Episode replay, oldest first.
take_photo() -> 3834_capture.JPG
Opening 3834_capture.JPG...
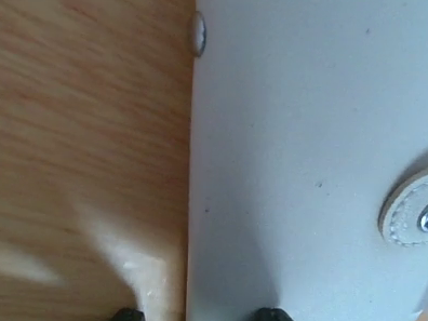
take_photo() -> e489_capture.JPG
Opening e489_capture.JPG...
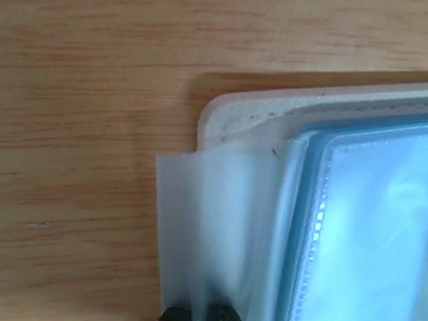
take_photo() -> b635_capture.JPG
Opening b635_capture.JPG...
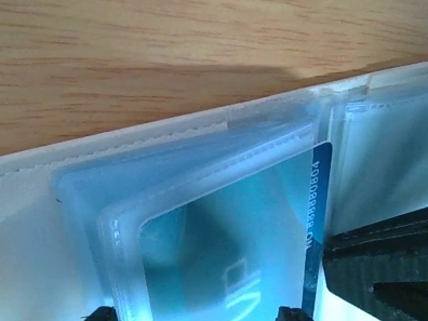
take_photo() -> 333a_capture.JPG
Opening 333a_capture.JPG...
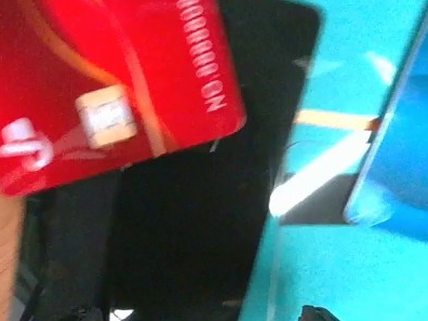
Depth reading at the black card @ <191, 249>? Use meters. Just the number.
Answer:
0.096
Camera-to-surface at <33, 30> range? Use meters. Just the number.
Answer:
0.080
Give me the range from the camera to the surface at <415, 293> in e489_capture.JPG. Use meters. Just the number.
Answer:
0.092
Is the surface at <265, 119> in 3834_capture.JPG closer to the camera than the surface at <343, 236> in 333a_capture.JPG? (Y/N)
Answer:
Y
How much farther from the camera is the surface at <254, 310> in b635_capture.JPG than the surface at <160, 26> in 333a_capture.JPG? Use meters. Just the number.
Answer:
0.029
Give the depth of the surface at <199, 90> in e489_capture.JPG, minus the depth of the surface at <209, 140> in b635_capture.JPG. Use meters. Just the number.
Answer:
-0.034
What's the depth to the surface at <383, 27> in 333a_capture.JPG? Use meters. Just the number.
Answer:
0.091
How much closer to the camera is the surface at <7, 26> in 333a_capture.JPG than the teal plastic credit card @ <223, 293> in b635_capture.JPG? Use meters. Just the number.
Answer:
0.023
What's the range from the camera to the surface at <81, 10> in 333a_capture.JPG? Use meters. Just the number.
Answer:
0.081
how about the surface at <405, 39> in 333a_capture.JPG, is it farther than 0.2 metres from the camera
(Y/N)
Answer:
N
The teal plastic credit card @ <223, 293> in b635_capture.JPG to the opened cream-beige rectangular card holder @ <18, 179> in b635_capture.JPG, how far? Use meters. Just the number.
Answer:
0.054
